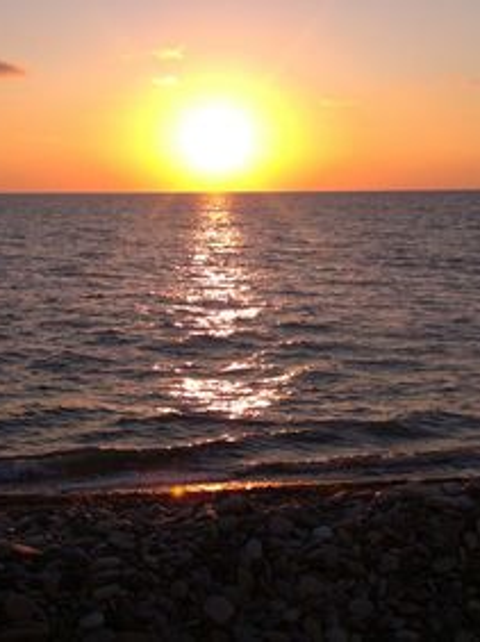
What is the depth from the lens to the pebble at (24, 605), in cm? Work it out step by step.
Edges: (3, 608), (41, 608)
True size parallel to the image plane ≈ 29.0 cm
Size in pixels = 41 - 3 = 38 px
Focal length ≈ 1030 px
Distance from the camera = focal length * true size / size in pixels = 1030 * 29.0 / 38 = 786.1 cm
